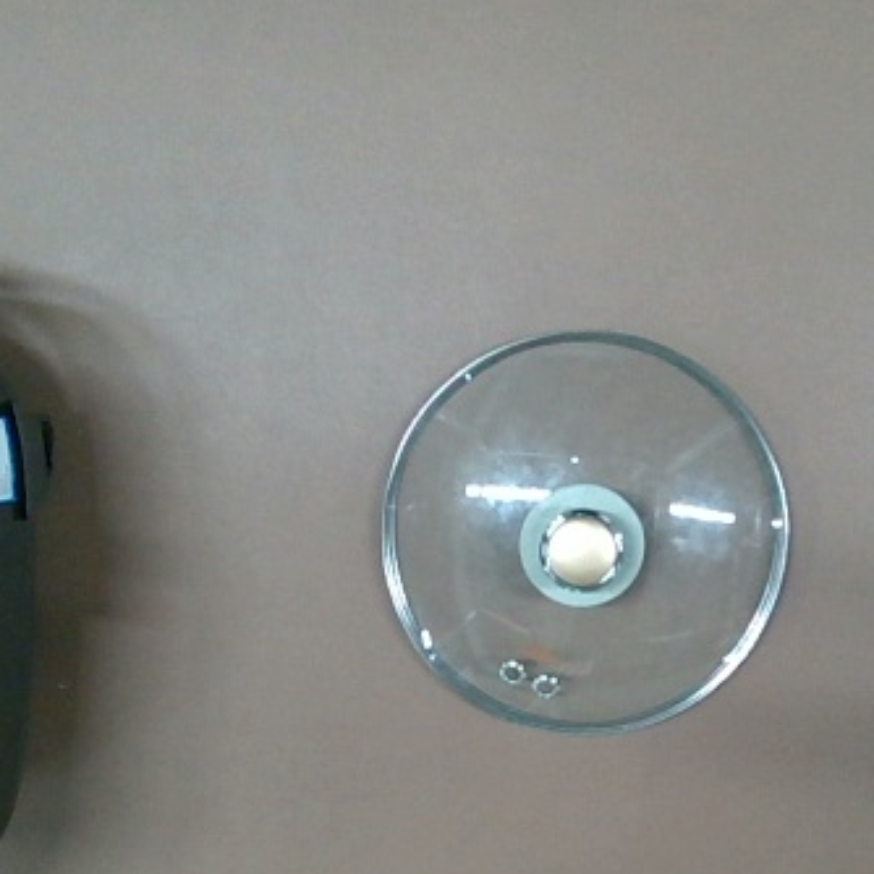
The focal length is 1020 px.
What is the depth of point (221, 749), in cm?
63.6
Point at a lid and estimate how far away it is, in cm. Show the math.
Pixel: (587, 503)
Endpoints: (383, 532), (786, 532)
Size in pixels = 786 - 383 = 403 px
True size: about 24.0 cm
Depth = focal length * true size / size in pixels = 1020 * 24.0 / 403 = 60.7 cm
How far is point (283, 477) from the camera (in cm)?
60.9
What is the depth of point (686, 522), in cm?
60.3
